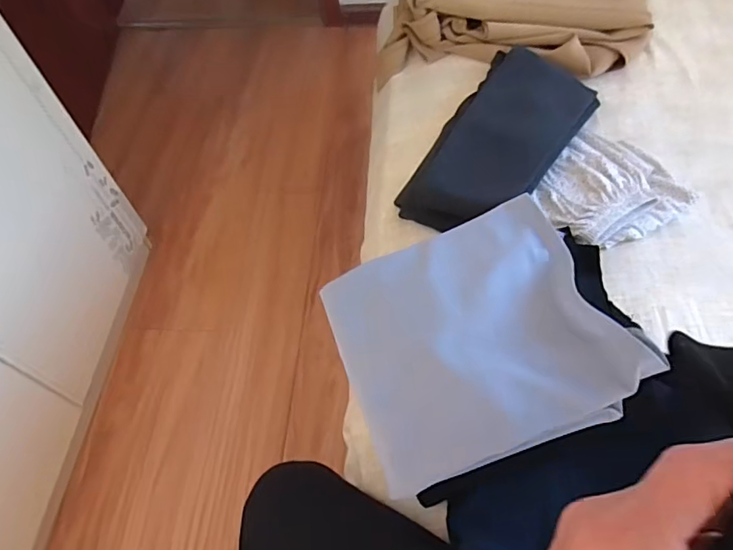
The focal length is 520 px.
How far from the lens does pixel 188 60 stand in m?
1.628

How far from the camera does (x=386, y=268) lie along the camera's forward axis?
1.938 feet

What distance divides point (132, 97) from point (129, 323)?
751 millimetres

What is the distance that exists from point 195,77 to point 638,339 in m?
1.512

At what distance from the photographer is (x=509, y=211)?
23.91 inches

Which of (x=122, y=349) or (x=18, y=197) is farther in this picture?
(x=122, y=349)

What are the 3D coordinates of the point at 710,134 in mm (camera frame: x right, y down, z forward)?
(506, -206, 756)

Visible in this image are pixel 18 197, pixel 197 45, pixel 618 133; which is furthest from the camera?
pixel 197 45

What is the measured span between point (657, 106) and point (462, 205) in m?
0.390

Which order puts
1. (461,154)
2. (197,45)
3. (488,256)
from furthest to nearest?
1. (197,45)
2. (461,154)
3. (488,256)

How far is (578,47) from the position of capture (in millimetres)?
773

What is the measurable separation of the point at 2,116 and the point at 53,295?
329 millimetres

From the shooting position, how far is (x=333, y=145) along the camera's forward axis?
144.7cm

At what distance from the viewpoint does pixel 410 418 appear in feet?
1.679

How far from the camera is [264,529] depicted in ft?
1.787

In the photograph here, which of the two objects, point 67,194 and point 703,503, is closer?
point 703,503

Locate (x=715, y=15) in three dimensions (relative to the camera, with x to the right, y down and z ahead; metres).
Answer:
(0.591, -0.439, 0.870)

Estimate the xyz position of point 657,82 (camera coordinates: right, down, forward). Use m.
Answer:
(0.456, -0.301, 0.808)

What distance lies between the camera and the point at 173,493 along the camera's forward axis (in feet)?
3.467

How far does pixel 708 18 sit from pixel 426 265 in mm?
723

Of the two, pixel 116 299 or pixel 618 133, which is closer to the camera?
pixel 618 133

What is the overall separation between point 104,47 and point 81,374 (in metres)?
1.100

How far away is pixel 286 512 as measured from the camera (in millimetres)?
543
